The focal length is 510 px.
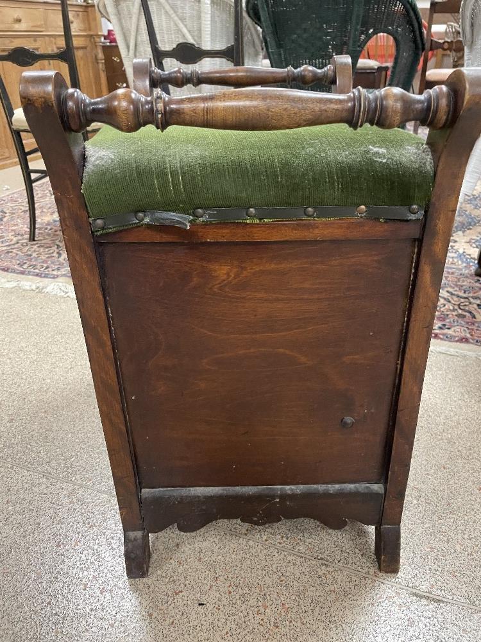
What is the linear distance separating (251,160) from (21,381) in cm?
105

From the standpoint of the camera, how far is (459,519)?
95cm

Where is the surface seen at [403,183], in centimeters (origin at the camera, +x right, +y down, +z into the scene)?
(19, -16, 58)

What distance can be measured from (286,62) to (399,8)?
0.37m

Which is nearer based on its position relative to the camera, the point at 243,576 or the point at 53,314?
the point at 243,576

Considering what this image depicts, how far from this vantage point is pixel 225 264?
0.64m

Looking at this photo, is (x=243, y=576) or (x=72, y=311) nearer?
(x=243, y=576)

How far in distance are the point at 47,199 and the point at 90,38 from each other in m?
2.02

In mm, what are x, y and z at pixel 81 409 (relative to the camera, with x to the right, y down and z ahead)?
(-390, 218, 1257)

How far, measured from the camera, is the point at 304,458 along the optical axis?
0.80 metres

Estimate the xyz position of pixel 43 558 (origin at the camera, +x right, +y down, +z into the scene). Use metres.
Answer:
(-0.34, 0.41, 0.89)

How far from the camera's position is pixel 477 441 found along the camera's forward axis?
113cm

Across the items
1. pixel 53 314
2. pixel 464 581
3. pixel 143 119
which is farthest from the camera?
pixel 53 314

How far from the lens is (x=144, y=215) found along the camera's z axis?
1.94 feet

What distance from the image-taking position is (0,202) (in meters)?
2.79

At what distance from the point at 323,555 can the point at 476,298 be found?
1153 millimetres

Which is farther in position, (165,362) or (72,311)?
(72,311)

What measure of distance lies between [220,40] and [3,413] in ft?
5.12

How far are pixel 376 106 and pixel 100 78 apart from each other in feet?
14.3

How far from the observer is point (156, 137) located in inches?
26.8

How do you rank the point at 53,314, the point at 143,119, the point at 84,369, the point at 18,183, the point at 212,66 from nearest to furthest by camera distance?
the point at 143,119 < the point at 84,369 < the point at 53,314 < the point at 212,66 < the point at 18,183

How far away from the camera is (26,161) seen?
2.15 m

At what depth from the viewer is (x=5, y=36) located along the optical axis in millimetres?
3322
